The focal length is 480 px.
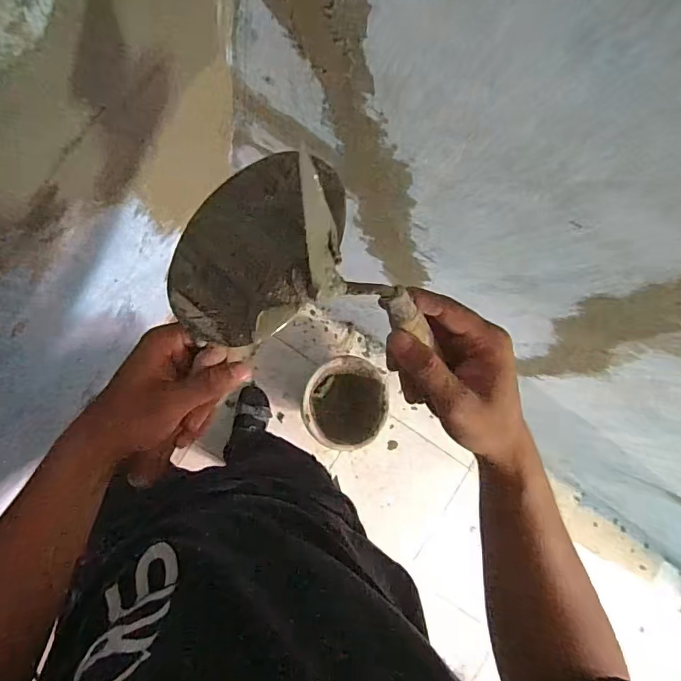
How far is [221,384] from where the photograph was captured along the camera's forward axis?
13.91 inches

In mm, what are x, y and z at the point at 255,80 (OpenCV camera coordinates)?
(-106, -316, 590)

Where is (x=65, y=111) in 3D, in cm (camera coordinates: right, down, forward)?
(-19.7, -16.3, 33.5)

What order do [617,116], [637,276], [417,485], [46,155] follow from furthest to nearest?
[417,485], [637,276], [617,116], [46,155]

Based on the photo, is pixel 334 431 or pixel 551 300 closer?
pixel 551 300

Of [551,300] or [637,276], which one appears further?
[551,300]

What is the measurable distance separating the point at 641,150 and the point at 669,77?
2.70 inches

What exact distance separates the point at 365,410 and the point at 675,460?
760 millimetres

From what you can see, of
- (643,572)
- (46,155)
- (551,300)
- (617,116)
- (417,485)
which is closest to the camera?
(46,155)

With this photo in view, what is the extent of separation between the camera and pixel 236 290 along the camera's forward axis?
34.7 centimetres

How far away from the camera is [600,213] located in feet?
1.567

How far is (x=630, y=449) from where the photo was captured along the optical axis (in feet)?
3.683

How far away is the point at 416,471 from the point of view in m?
1.437

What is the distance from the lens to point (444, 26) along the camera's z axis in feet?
1.260

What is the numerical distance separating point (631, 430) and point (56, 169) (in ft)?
3.717

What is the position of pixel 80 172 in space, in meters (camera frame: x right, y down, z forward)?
(-0.224, -0.144, 0.404)

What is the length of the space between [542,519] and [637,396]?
683 millimetres

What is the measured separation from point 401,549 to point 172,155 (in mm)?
1229

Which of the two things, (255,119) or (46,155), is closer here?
(46,155)

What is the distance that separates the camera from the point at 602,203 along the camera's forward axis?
0.465 m

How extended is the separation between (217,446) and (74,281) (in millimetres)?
940

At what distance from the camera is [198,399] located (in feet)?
1.154

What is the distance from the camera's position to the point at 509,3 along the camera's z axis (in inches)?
13.33
